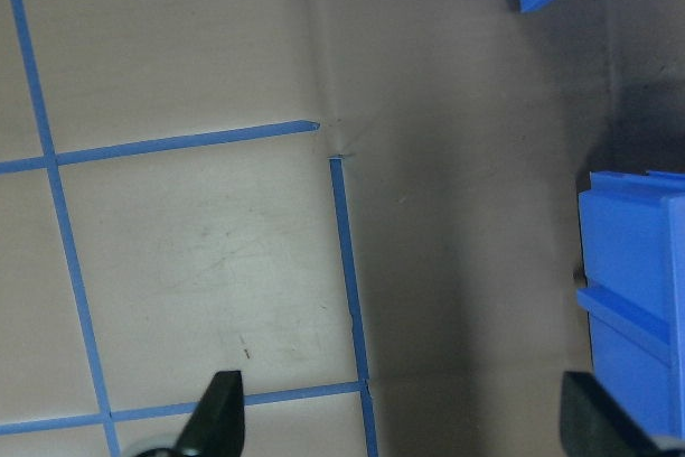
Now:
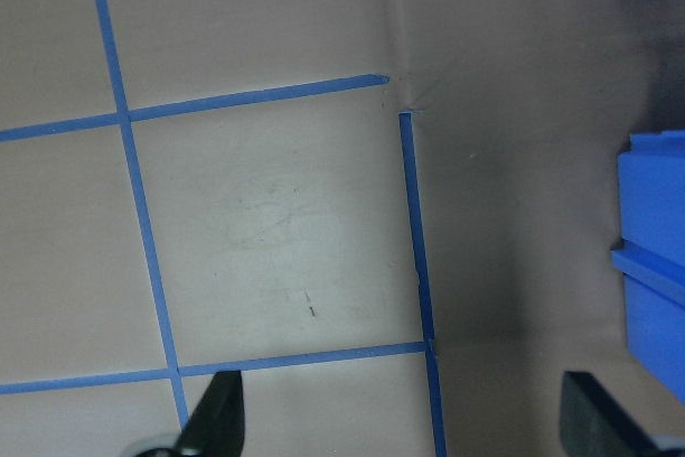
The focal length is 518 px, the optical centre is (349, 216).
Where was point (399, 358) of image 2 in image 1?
[334, 399]
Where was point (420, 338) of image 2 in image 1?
[354, 378]
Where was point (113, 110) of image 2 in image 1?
[40, 154]
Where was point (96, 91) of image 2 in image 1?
[22, 134]
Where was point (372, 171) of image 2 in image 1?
[304, 215]
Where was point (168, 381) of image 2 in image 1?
[100, 426]
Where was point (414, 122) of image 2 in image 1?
[344, 167]
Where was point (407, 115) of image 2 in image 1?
[338, 161]
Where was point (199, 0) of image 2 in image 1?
[128, 45]
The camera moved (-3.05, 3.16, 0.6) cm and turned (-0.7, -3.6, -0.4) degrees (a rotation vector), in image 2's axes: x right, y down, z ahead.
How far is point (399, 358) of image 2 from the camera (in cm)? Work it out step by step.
In image 1: (334, 399)
Lens distortion: small
Corrected for the turn = (334, 399) rotated by (0.7, 3.6, 0.4) degrees = (365, 392)
Disparity in x = 365 - 399 = -34 px
Pixels from centre = 365 - 349 = 16 px
Depth = (focal length * move right - pixels from centre * move ahead) / disparity = (518 * (-3.05) - 16 * 0.6) / (-34) = (-1579.9 - 9.6) / (-34) = -1589.5 / (-34) = 46.8 cm
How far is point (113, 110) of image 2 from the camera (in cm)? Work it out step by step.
In image 1: (40, 154)
Lens distortion: small
Corrected for the turn = (40, 154) rotated by (0.7, 3.6, 0.4) degrees = (83, 148)
Disparity in y = 148 - 110 = 38 px
Pixels from centre = 148 - 216 = -68 px
Depth = (focal length * move down - pixels from centre * move ahead) / disparity = (518 * 3.16 - (-68) * 0.6) / 38 = (1636.88 - (-40.8)) / 38 = 1677.68 / 38 = 44.1 cm
